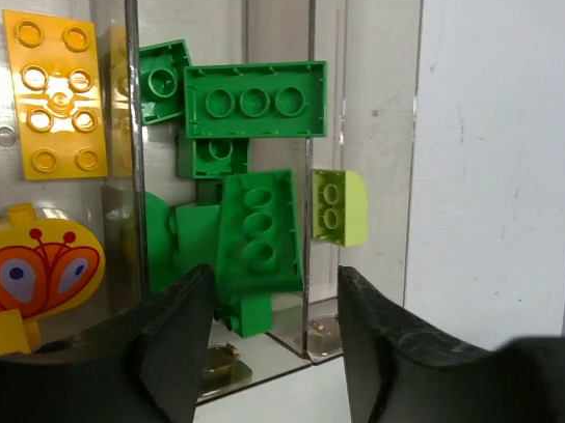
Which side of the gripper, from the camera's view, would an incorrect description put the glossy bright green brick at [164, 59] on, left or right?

right

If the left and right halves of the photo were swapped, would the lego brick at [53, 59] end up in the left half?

no

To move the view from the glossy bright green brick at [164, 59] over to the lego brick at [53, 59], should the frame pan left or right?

left

